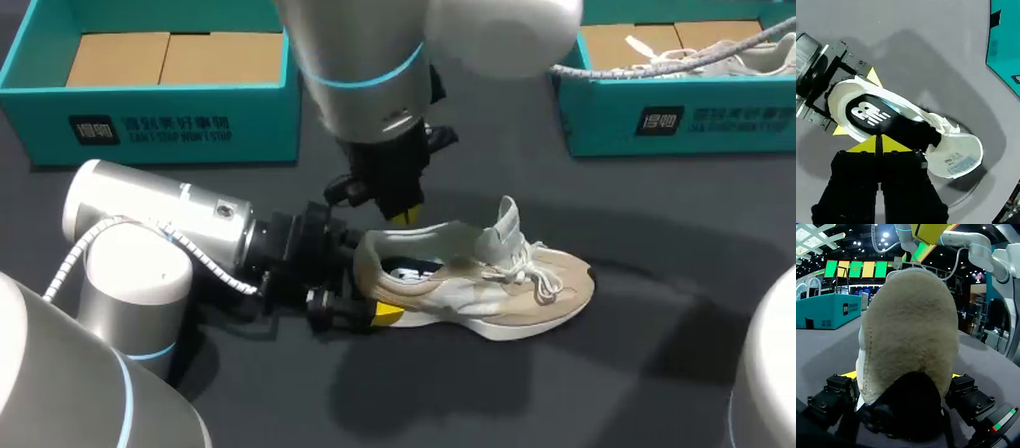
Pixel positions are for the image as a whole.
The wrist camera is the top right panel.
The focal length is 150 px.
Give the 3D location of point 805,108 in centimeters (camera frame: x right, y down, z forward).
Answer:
(-14.3, 0.1, 18.0)

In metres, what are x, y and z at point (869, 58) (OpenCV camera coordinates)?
(-0.071, -0.098, 0.264)

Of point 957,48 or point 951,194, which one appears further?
point 951,194

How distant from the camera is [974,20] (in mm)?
349

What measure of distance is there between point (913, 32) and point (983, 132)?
1.072ft

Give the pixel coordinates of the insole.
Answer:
(874, 120)

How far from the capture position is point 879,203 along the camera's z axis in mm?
315

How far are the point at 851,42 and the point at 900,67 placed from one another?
4.22 inches

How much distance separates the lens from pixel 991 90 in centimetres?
39.3

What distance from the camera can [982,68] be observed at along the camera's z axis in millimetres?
370

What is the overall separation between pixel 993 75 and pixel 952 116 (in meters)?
0.192

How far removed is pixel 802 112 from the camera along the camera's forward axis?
180 millimetres

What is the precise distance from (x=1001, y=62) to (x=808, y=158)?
0.491 metres

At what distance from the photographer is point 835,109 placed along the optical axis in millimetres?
191

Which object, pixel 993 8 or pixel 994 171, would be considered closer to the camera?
pixel 993 8

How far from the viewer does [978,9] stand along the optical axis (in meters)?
0.354

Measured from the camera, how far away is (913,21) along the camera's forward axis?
11.23 inches

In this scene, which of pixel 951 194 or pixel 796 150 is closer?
pixel 796 150
